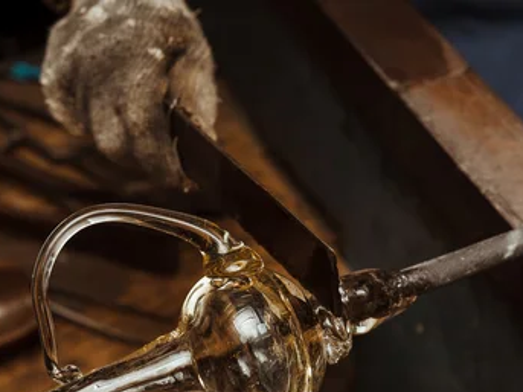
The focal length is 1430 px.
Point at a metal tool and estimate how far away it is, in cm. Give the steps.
Location: (258, 212)
Opposite edges: (170, 110), (342, 310)
Size in pixels = √((342 − 170)² + (310 − 110)²) = 264 px
True size ≈ 16.0 cm
Distance = focal length × true size ÷ size in pixels = 1430 × 16.0 ÷ 264 = 86.7 cm
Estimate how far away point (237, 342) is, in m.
0.774
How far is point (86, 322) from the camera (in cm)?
123.3
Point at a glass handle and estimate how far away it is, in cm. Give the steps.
Location: (134, 217)
Opposite edges: (32, 299), (212, 223)
Size in pixels = √((212 − 32)² + (299 − 223)²) = 195 px
True size ≈ 10.8 cm
Distance = focal length × true size ÷ size in pixels = 1430 × 10.8 ÷ 195 = 79.2 cm
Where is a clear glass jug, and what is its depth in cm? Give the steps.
Location: (211, 342)
Opposite edges: (43, 351), (348, 330)
Size in pixels = √((348 − 43)² + (351 − 330)²) = 306 px
True size ≈ 16.8 cm
Distance = focal length × true size ÷ size in pixels = 1430 × 16.8 ÷ 306 = 78.5 cm
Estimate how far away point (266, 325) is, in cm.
77.5
